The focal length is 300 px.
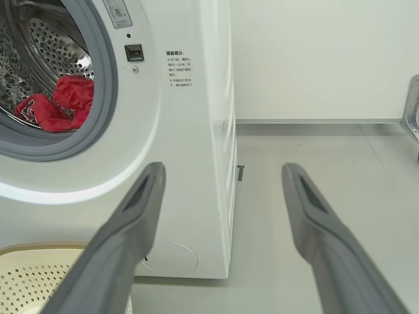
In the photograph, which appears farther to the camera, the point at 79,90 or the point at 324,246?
the point at 79,90

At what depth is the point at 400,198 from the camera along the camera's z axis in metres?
0.794

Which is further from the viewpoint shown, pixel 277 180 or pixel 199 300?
pixel 277 180

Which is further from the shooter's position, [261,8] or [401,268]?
[261,8]

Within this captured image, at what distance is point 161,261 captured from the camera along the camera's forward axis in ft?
1.884

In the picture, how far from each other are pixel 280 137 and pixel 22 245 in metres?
0.882

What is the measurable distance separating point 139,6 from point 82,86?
228 millimetres

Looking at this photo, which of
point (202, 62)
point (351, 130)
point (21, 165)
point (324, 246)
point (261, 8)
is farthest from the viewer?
point (351, 130)

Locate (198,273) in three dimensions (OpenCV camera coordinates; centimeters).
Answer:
(-2.5, 22.9, 58.7)

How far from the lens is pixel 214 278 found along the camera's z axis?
0.625 metres

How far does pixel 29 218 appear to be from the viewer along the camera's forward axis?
53.9 centimetres

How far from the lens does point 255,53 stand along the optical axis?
36.89 inches

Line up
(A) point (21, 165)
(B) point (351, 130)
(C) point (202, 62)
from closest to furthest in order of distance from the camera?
(C) point (202, 62) → (A) point (21, 165) → (B) point (351, 130)

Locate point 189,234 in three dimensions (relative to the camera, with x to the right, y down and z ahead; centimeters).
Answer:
(-3.6, 13.6, 52.7)

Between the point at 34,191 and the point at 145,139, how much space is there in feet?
0.801

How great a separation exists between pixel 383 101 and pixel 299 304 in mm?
734

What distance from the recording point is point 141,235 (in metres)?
0.087

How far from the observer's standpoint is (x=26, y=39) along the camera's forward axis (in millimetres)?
743

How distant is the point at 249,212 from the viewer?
794 millimetres

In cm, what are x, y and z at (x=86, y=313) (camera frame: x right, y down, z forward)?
(-2.6, 3.2, 6.1)

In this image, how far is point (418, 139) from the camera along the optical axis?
922mm

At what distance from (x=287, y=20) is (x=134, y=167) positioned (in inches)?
26.72

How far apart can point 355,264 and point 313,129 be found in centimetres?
115.7
